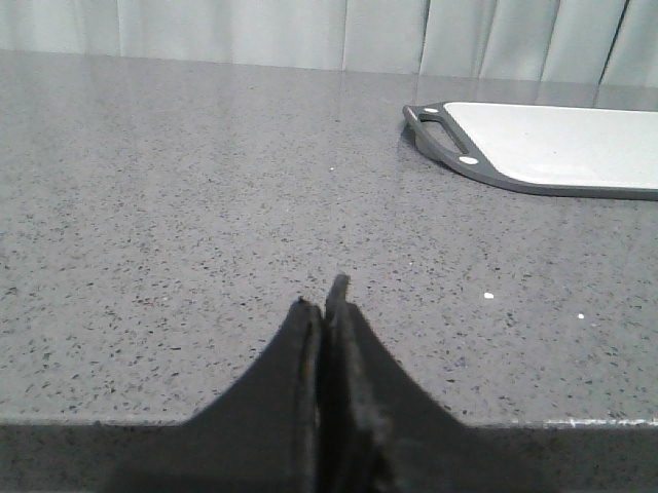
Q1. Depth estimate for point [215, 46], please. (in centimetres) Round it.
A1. Approximately 72 cm.

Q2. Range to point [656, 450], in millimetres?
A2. I'd estimate 190 mm.

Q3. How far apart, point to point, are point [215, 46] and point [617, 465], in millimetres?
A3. About 690 mm apart.

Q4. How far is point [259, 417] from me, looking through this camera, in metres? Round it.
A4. Point [259, 417] sits about 0.07 m away.

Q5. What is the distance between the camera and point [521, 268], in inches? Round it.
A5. Maybe 11 in.

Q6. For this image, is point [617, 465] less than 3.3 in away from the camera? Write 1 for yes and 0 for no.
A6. 0

